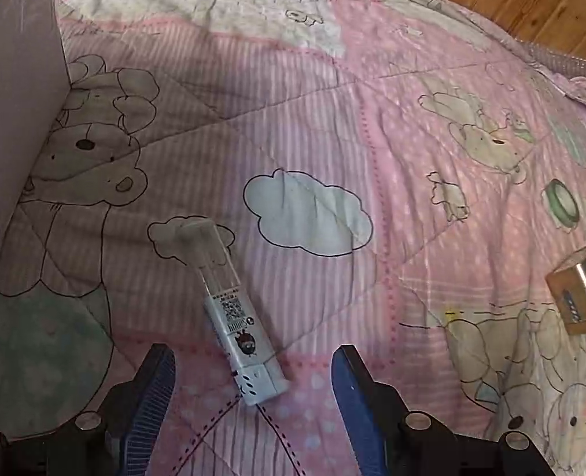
Q: what's the gap in depth from the surface at (60, 436) to the surface at (361, 163)
Use millimetres. Answer in JSON.
A: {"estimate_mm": 146}
Q: is the surface at (33, 206) further away than 200 mm from cam
Answer in JSON.
A: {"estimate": false}
Q: Of the surface at (421, 40) and the surface at (282, 232), which has the smaller depth? Answer in JSON.
A: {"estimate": "surface at (282, 232)"}
Q: What distance is there between the surface at (421, 40) and the surface at (60, 436) (millimetres)? Answer in JSON.
A: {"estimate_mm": 417}
Q: which one is more distant the surface at (163, 73) or the surface at (461, 131)
Answer in JSON.
A: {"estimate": "surface at (461, 131)"}
